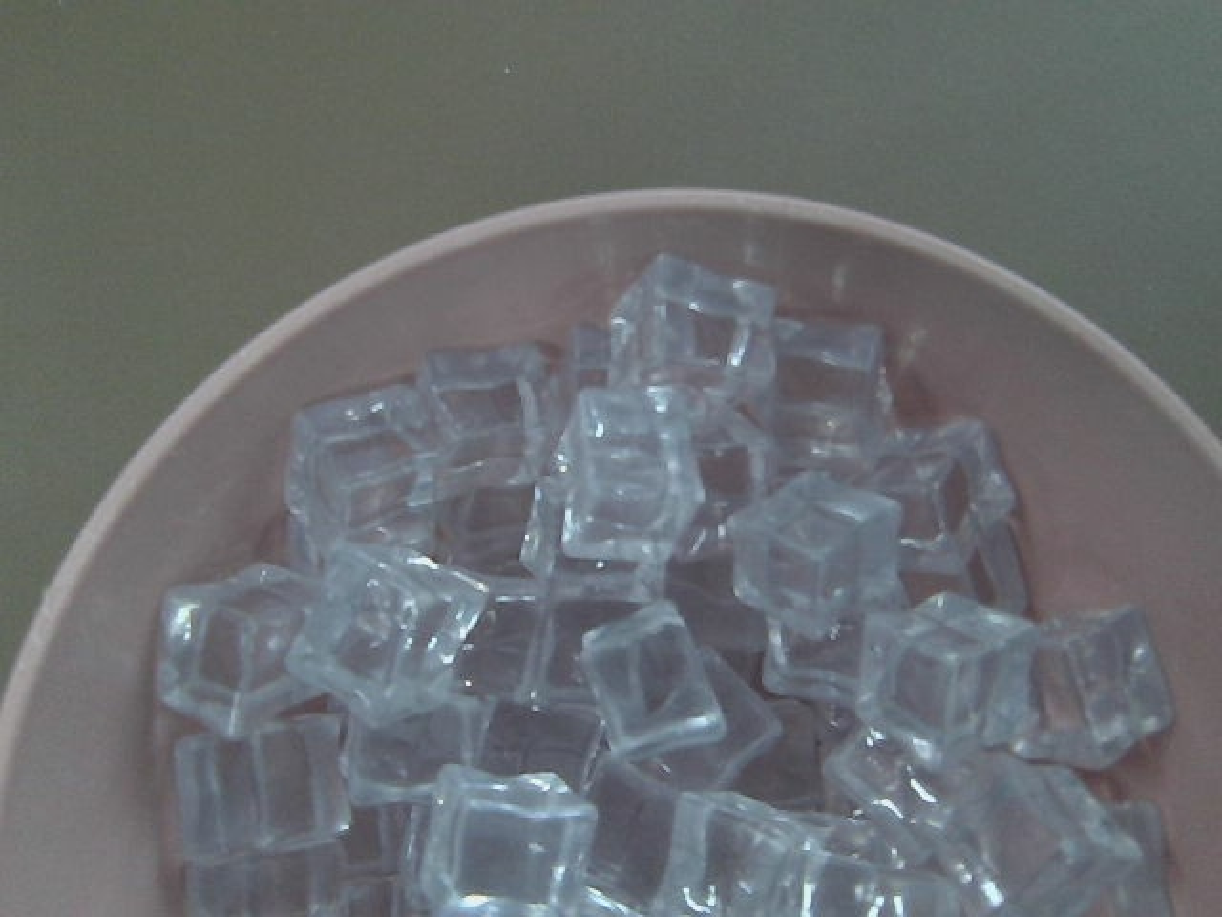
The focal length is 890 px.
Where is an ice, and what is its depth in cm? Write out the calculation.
Position in the image: (231, 629)
Edges: (235, 576), (238, 736)
Size in pixels = sqrt((238 - 235)^2 + (736 - 576)^2) = 160 px
Physical size: about 2.8 cm
Distance = focal length * physical size / size in pixels = 890 * 2.8 / 160 = 15.6 cm
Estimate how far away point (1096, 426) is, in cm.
14.4
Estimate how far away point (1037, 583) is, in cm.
17.0
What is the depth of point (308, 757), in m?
0.159
